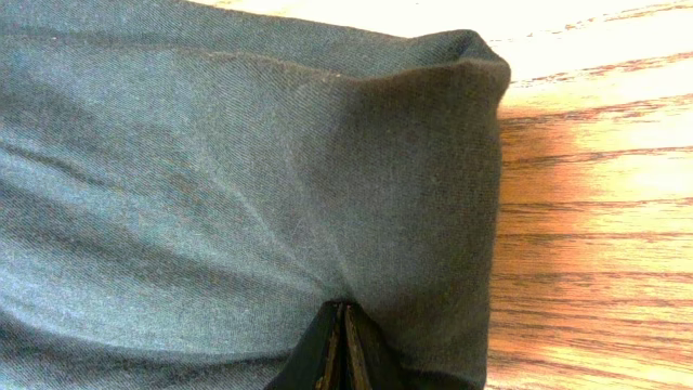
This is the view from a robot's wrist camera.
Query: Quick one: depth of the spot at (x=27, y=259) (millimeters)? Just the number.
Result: 134
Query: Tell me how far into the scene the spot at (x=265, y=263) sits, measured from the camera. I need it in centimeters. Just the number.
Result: 10.3
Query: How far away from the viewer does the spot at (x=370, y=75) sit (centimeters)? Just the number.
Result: 8.4
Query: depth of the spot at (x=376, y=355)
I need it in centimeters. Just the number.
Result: 6.4
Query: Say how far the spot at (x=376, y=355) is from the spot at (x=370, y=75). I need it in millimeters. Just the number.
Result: 61
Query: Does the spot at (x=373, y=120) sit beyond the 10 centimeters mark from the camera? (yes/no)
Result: no
